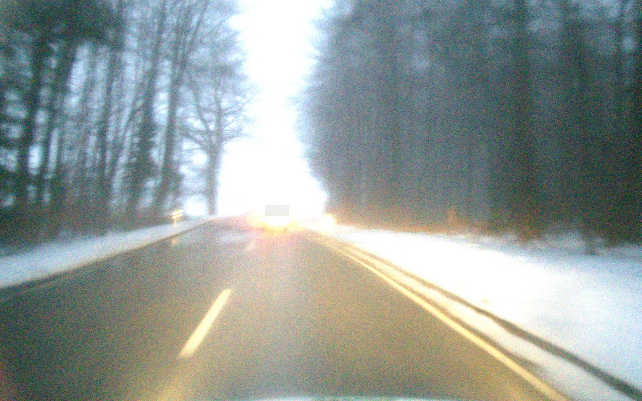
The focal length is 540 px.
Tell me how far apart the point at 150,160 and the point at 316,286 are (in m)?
30.9

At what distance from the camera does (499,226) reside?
2039 cm

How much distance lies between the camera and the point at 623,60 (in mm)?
12025

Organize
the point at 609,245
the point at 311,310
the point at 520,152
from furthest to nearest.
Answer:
the point at 520,152 → the point at 609,245 → the point at 311,310

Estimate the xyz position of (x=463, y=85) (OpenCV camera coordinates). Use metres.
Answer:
(5.30, -4.10, 20.75)

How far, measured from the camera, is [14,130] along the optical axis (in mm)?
18231

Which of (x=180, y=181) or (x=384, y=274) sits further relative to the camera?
(x=180, y=181)

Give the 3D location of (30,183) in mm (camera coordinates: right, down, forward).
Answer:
(-10695, -475, 19511)

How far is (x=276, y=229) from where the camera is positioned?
97.6 ft

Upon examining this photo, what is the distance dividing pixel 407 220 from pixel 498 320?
25782 millimetres

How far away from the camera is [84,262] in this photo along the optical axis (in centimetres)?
1253

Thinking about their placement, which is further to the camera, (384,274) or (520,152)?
(520,152)

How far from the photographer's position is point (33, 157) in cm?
1850

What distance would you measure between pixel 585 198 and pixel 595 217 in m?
0.59

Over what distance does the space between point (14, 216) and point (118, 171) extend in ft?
45.8

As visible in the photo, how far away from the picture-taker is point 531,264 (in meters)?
10.7

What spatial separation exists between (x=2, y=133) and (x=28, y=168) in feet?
6.57

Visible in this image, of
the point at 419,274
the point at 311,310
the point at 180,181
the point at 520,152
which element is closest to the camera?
the point at 311,310

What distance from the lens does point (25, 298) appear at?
8367mm

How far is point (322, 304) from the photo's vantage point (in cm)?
830

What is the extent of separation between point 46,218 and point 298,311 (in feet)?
57.8

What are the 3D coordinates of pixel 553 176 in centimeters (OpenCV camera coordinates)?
(653, -56, 1549)

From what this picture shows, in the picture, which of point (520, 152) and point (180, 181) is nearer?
point (520, 152)
